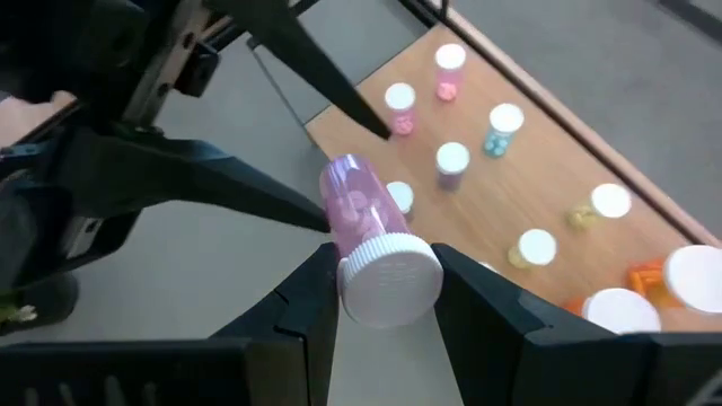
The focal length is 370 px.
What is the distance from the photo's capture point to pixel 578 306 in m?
0.303

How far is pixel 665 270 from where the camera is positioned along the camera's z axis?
25.2 centimetres

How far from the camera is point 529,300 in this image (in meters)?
0.069

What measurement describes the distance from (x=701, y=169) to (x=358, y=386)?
1.277 m

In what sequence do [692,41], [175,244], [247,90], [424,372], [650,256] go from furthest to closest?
[692,41] → [247,90] → [175,244] → [424,372] → [650,256]

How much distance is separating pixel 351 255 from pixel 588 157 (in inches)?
13.23

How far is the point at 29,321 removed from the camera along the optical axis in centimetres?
40.9

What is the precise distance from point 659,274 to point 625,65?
48.45 inches

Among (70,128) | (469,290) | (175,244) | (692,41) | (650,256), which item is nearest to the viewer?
(469,290)

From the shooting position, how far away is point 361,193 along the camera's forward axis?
11.6cm

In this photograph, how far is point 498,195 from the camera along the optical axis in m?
0.348

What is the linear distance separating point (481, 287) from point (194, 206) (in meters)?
0.446

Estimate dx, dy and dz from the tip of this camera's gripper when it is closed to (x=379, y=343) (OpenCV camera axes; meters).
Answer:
(0.011, 0.125, 0.265)

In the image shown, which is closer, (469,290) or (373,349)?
(469,290)

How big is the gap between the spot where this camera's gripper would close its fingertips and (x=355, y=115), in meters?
0.051

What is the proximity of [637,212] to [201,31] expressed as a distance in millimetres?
364

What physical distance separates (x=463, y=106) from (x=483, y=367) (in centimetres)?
34.3

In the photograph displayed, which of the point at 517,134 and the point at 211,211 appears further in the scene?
the point at 211,211

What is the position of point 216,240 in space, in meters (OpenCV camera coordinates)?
(-0.170, 0.046, 0.440)

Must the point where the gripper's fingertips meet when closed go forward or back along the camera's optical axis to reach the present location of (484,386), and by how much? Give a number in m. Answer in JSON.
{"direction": "back", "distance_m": 0.036}

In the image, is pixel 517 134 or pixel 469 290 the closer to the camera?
pixel 469 290

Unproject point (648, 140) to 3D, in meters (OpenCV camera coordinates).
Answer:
(0.904, -0.194, 1.132)

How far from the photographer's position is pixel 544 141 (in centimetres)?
35.3

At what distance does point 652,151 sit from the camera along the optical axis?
1121mm

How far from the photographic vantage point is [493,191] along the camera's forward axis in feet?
1.148

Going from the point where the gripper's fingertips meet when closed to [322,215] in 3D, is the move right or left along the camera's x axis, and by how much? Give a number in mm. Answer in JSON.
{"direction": "left", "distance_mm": 23}

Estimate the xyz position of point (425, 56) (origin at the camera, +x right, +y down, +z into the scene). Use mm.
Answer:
(74, -160, 403)
